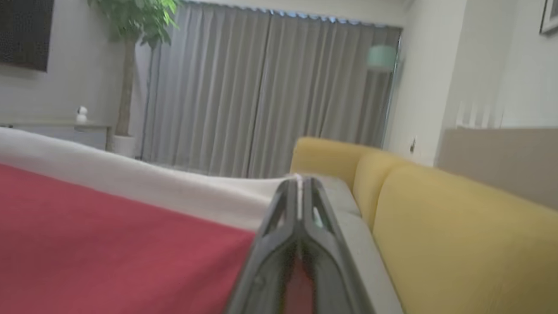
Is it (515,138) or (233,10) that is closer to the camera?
(515,138)

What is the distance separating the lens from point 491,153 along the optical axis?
115.2 cm

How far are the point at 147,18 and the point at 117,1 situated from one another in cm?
28.1

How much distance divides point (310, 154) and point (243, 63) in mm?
1653

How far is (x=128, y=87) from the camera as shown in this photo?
3460 millimetres

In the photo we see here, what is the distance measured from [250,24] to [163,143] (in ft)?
6.135

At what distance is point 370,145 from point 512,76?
2187 mm

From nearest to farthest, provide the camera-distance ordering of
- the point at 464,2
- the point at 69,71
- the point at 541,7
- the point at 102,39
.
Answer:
1. the point at 541,7
2. the point at 464,2
3. the point at 69,71
4. the point at 102,39

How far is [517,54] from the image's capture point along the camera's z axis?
61.51 inches

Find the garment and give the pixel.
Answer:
[50, 252]

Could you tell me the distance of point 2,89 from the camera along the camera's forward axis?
236.7 cm

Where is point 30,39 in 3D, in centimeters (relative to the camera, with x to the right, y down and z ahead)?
(-187.3, -88.6, 241.6)

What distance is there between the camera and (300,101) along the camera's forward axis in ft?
12.655

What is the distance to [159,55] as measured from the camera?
4.058 meters

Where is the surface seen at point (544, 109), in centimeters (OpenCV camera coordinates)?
(115.9, -21.0, 127.8)

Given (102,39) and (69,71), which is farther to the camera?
(102,39)

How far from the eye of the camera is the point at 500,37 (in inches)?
65.39

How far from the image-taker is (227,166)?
159.12 inches
